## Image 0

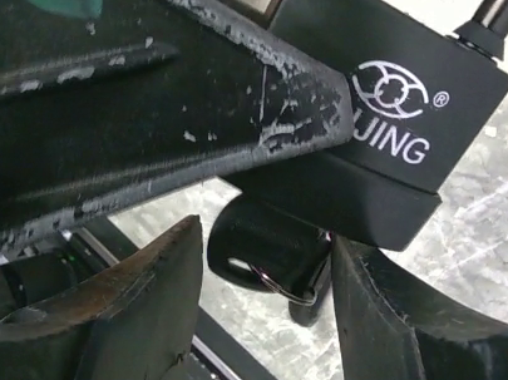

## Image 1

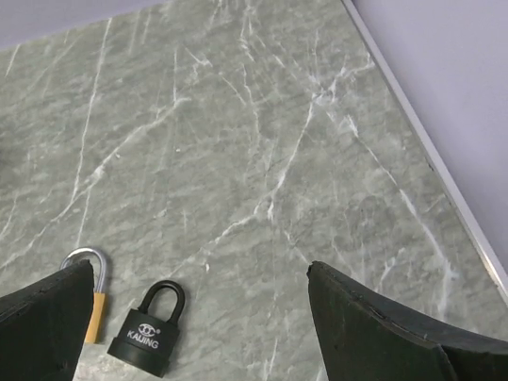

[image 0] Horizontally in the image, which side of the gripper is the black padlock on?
right
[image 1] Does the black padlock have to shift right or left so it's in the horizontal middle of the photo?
right
